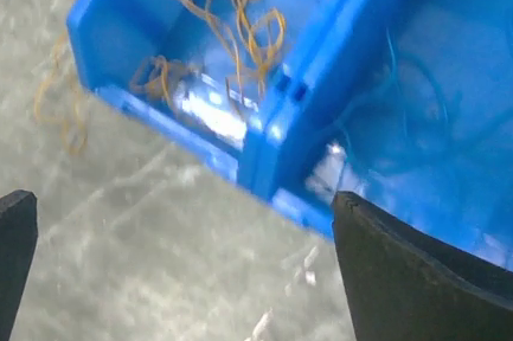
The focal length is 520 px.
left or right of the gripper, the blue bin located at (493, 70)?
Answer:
right
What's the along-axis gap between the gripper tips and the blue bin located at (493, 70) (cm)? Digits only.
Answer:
18.2
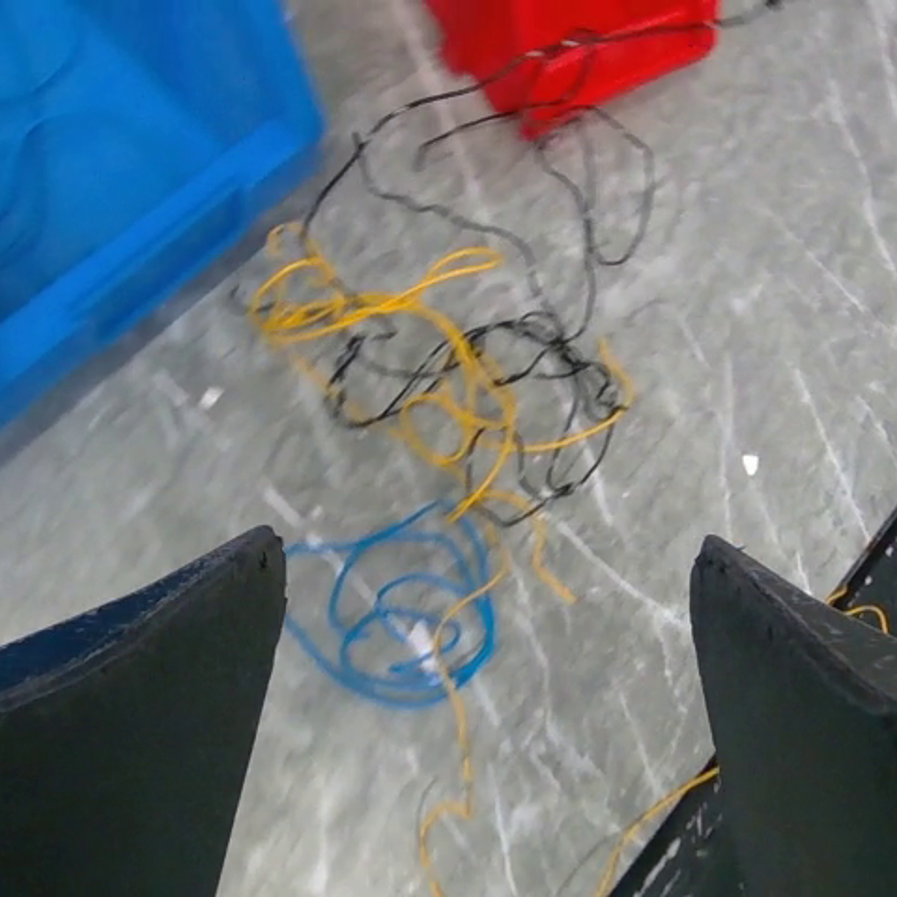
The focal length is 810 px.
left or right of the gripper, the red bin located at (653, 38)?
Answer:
right
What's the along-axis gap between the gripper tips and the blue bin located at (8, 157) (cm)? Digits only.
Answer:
19.9
